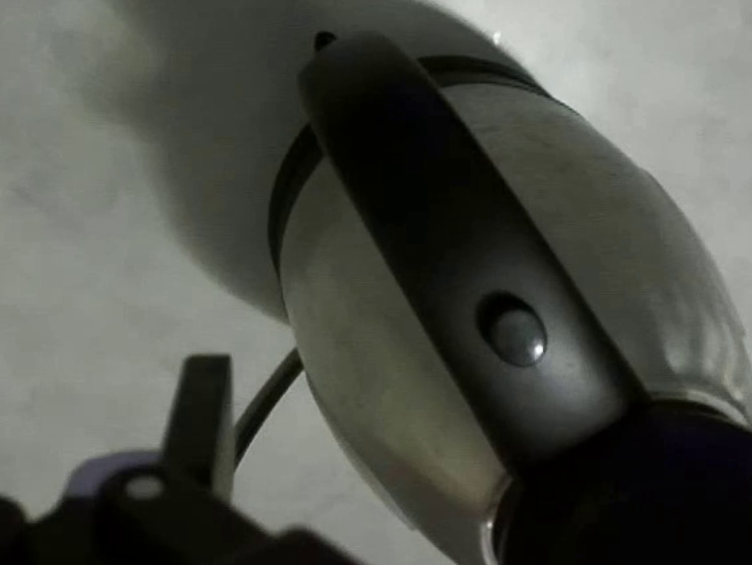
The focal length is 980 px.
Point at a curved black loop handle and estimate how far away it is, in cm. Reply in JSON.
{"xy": [472, 261], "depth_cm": 24.6}
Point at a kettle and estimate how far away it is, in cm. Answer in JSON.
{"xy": [519, 328], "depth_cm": 24.6}
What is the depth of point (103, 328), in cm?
48.9
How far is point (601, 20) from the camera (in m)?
0.456
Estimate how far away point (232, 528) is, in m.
0.106
